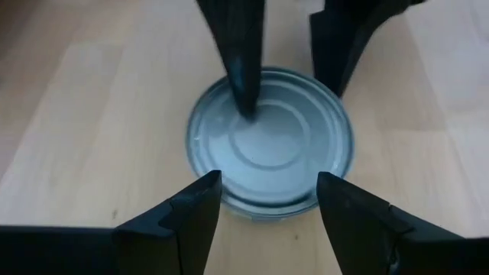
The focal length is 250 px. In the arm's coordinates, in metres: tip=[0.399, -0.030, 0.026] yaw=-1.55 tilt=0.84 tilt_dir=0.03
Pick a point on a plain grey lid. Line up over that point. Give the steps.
Plain grey lid: at (271, 145)
Where the gripper would land: (268, 187)
Offset right in the picture ≈ 0.002 m
Offset up in the picture ≈ 0.022 m
Picture right, in the arm's axes = (cos(yaw), sin(yaw)) = (cos(-1.55), sin(-1.55)) = (0.021, -1.000)
Picture up, in the arm's axes = (-sin(yaw), cos(yaw)) = (1.000, 0.021)
Move = offset right × picture right + offset up × picture up = 0.002 × (0.021, -1.000) + 0.022 × (1.000, 0.021) = (0.022, -0.002) m
Target = tip + move = (0.399, -0.030) + (0.022, -0.002) = (0.421, -0.032) m
Distance to move = √(0.022² + (-0.002)²) = 0.022 m
Lined up before the move (within 0.02 m)? 0.022 ≥ 0.02, so no
